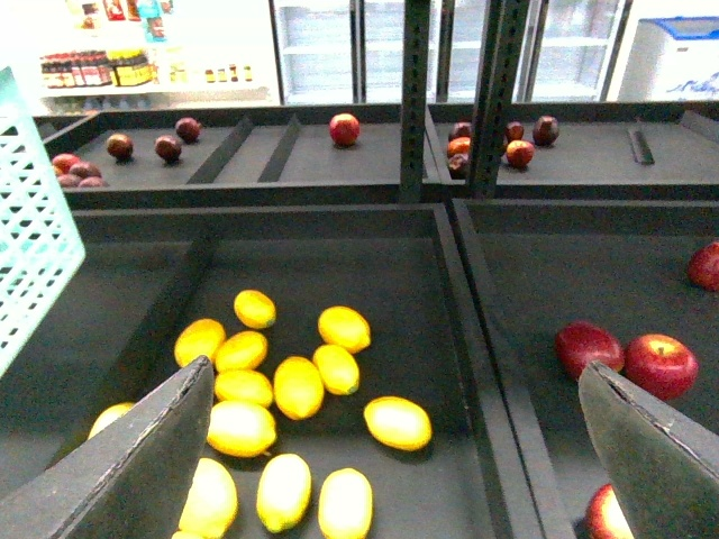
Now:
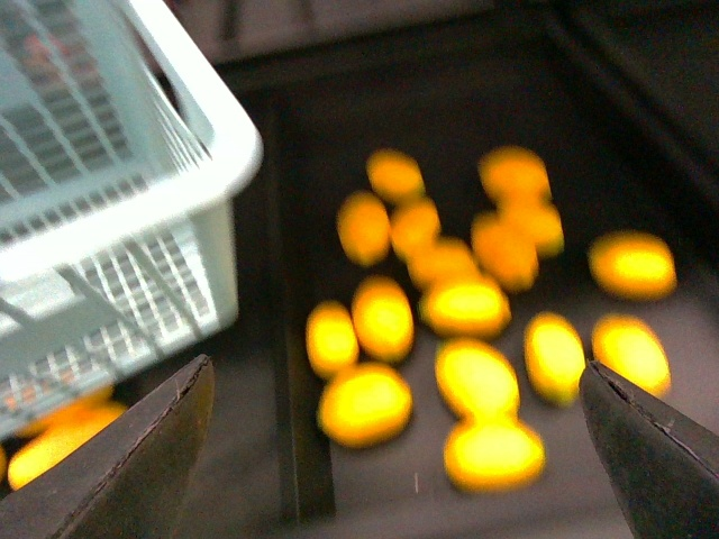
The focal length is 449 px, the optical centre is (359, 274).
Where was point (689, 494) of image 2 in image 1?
on the gripper
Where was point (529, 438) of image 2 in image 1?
out of view
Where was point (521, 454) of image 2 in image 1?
out of view
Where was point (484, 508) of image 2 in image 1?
out of view
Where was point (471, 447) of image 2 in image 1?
out of view
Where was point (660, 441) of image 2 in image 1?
on the gripper
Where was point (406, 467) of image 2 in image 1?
out of view
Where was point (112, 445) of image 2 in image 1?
on the gripper
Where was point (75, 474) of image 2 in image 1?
on the gripper
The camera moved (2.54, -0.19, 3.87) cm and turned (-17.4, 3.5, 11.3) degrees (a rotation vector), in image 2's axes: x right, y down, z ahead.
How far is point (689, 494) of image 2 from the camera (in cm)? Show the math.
Same point in image 1: it moves with the camera, so can't triangulate
Depth: about 7.2 cm
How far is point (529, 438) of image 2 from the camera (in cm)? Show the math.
Same point in image 1: out of view, so can't triangulate
Depth: about 39.0 cm
